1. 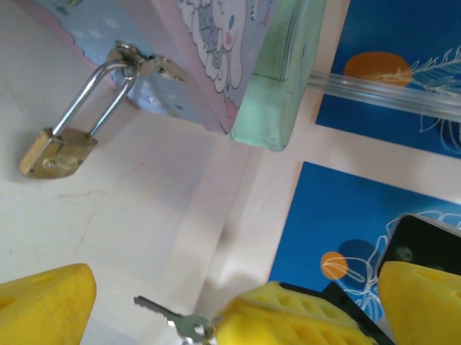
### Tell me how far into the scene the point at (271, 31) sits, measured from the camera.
Close to 285 mm.

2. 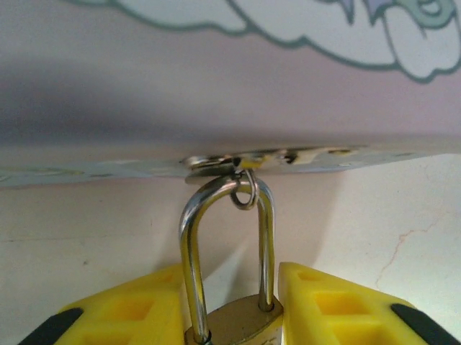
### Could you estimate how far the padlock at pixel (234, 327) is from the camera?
About 78 mm from the camera.

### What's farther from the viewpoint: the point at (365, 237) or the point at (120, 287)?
The point at (365, 237) is further.

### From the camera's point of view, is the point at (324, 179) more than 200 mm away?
No

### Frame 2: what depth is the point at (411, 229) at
The point at (411, 229) sits about 147 mm away.

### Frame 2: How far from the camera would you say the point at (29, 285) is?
About 78 mm.

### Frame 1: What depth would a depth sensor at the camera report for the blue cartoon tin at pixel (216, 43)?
141 mm.

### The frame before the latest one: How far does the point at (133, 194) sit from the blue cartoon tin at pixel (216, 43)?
Somewhere around 153 mm.

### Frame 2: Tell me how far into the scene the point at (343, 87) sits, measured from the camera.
It's 33 mm away.

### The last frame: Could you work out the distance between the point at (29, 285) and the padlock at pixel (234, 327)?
Best guess: 58 mm.

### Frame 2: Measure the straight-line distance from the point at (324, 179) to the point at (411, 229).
approx 63 mm

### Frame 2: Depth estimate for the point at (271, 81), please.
I'd say 30 mm.

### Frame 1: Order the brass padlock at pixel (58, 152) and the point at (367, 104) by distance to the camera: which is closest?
the brass padlock at pixel (58, 152)

